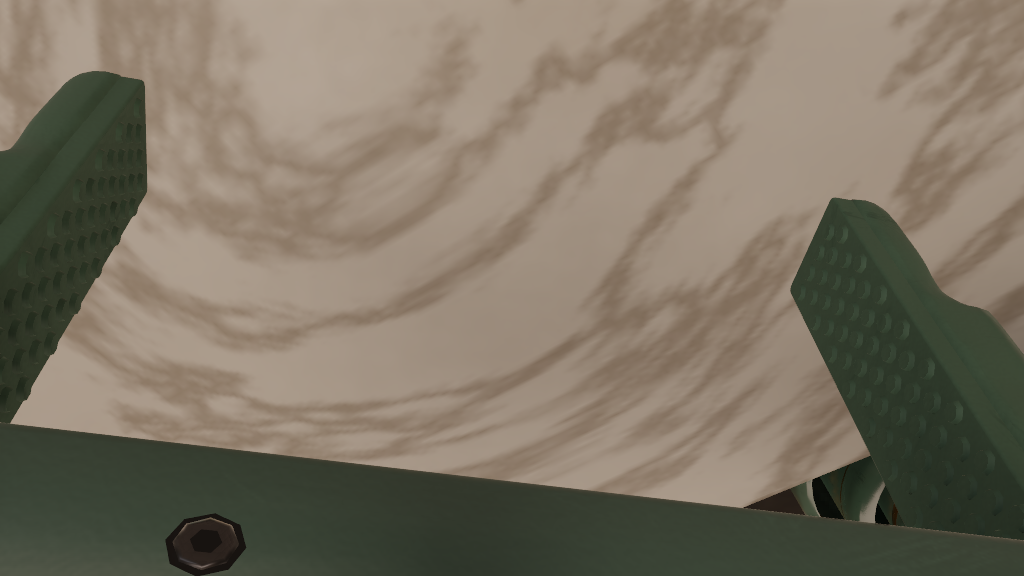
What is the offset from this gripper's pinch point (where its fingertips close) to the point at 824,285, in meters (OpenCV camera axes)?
(0.055, 0.015, 0.000)

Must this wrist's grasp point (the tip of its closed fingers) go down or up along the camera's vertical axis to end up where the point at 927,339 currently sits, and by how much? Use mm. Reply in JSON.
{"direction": "down", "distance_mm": 23}

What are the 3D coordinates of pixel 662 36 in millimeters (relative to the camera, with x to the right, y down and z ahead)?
(59, -99, 359)

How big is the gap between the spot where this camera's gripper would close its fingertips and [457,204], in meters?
0.254

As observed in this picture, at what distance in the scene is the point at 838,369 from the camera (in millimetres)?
144

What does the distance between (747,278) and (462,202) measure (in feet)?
0.454

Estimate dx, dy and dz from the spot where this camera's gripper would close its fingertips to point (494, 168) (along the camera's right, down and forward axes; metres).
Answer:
(-0.005, -0.036, 0.241)

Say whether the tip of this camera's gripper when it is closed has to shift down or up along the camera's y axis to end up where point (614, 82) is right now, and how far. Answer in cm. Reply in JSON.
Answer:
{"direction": "up", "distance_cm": 6.7}

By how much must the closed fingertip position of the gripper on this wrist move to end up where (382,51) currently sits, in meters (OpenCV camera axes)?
(-0.048, -0.078, 0.210)

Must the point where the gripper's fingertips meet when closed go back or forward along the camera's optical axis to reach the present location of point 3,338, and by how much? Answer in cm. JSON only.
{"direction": "back", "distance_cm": 5.5}

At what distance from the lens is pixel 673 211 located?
40.7 centimetres

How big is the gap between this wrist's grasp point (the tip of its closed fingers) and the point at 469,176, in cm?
24.6

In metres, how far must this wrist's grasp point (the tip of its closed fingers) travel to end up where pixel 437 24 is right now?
0.223

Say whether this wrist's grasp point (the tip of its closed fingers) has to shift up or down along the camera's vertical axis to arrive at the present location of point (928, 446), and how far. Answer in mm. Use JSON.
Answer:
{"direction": "down", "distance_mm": 36}

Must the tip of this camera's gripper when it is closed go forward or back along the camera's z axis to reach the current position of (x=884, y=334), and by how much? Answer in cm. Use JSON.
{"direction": "back", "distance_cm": 2.0}

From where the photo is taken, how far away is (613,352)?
0.455 meters

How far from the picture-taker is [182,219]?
40.7 cm

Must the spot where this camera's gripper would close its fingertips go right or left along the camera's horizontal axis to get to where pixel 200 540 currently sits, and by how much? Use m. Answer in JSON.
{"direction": "left", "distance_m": 0.017}

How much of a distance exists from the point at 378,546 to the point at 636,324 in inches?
15.35

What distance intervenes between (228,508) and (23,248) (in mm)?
57
